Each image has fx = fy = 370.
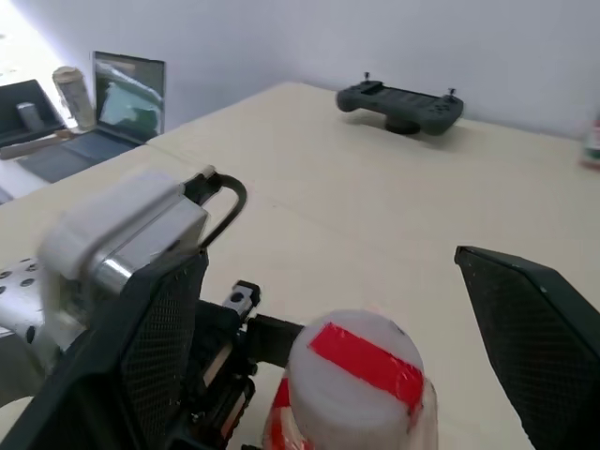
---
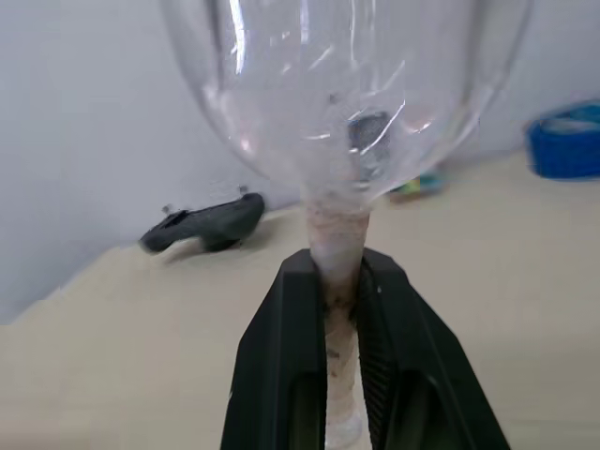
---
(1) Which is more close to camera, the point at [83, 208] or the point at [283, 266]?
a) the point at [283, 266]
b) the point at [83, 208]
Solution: a) the point at [283, 266]
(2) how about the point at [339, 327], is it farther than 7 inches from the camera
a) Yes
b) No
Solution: b) No
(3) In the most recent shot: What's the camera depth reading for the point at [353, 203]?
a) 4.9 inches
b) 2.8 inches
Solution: b) 2.8 inches
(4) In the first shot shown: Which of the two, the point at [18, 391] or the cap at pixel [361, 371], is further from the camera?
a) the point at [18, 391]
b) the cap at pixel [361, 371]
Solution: a) the point at [18, 391]
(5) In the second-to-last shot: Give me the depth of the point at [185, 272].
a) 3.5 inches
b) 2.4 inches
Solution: a) 3.5 inches
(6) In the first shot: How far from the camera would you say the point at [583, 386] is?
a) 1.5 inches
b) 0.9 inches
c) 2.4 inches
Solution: c) 2.4 inches
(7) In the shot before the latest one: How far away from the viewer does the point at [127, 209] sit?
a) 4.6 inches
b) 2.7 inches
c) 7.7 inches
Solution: a) 4.6 inches
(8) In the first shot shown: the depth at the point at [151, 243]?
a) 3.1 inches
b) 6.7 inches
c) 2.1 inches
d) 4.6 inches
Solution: d) 4.6 inches
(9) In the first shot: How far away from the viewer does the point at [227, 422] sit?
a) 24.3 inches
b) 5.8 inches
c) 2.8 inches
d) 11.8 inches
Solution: b) 5.8 inches
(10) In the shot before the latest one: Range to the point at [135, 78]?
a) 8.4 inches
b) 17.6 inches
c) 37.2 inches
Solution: c) 37.2 inches
